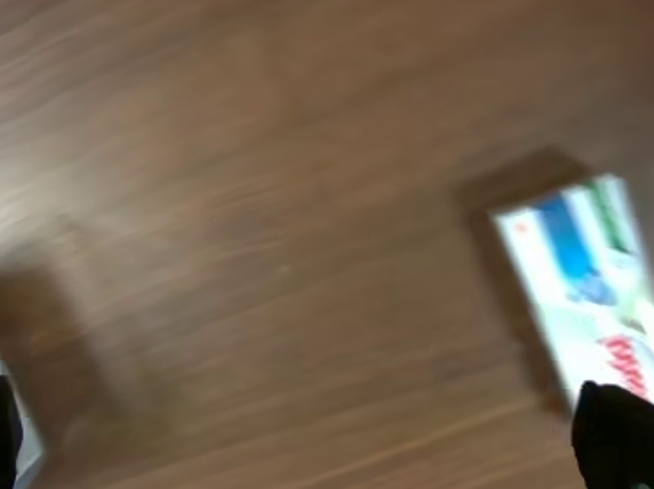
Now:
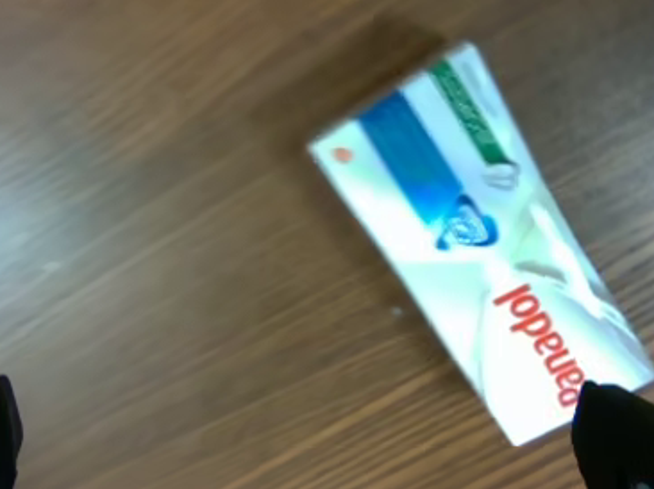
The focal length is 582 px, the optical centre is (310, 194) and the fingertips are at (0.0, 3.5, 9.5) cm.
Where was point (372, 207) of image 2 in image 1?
[531, 264]
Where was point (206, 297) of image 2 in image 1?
[389, 310]
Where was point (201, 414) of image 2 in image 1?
[359, 398]
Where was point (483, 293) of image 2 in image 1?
[594, 336]
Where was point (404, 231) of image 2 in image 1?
[549, 284]
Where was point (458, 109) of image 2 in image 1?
[598, 212]
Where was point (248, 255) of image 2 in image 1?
[426, 285]
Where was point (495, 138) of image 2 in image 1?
[623, 235]
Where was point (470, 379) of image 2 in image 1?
[573, 396]
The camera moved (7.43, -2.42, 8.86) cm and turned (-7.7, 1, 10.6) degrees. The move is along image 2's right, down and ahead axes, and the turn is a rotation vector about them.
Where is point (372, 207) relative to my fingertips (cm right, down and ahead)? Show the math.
Match in image 1: (531, 264)
Lens distortion: small
Without the rotation = (531, 264) rotated by (7.7, -1, -10.6) degrees = (521, 145)
Shift in x = 521 - 372 = 149 px
Pixels from centre = 521 - 310 = 211 px
Depth = (focal length * move right - pixels from centre * move ahead) / shift = (582 * 7.43 - 211 * 8.86) / 149 = (4324.26 - 1869.46) / 149 = 2454.8 / 149 = 16.5 cm
Right of the camera = (x - centre x) * depth / focal length = (372 - 310) * 16.5 / 582 = 1.8 cm
Down from the camera = (y - centre y) * depth / focal length = (207 - 194) * 16.5 / 582 = 0.4 cm
From the fingertips = (right, down, depth) - fingertips = (1.8, 0.4, 16.5) - (0.0, 3.5, 9.5) = (1.8, -3.1, 7.0) cm
Between the fingers? no
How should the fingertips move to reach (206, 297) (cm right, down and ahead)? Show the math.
Match in image 1: (389, 310)
Lens distortion: small
Without the rotation = (389, 310) rotated by (7.7, -1, -10.6) degrees = (390, 215)
Shift in x = 390 - 206 = 184 px
Pixels from centre = 390 - 310 = 80 px
Depth = (focal length * move right - pixels from centre * move ahead) / shift = (582 * 7.43 - 80 * 8.86) / 184 = (4324.26 - 708.8) / 184 = 3615.46 / 184 = 19.6 cm
Right of the camera = (x - centre x) * depth / focal length = (206 - 310) * 19.6 / 582 = -3.5 cm
Down from the camera = (y - centre y) * depth / focal length = (297 - 194) * 19.6 / 582 = 3.5 cm
From the fingertips = (right, down, depth) - fingertips = (-3.5, 3.5, 19.6) - (0.0, 3.5, 9.5) = (-3.5, 0.0, 10.1) cm
Between the fingers? no
